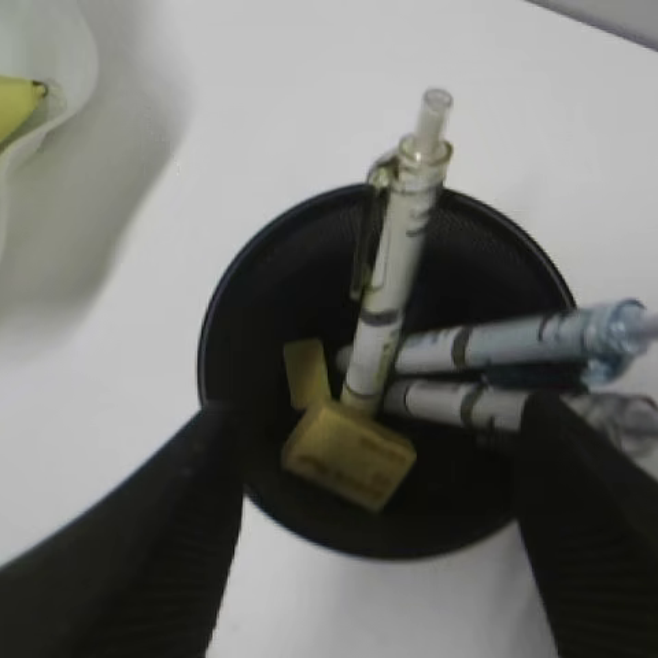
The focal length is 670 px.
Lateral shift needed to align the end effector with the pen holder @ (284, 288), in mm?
About 24 mm left.
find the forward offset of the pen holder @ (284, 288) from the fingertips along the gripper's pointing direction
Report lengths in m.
0.065 m forward.
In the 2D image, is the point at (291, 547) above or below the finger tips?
In the 2D image, the point at (291, 547) is below the finger tips.
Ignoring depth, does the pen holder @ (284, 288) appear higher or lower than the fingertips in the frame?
The pen holder @ (284, 288) is higher in the frame.
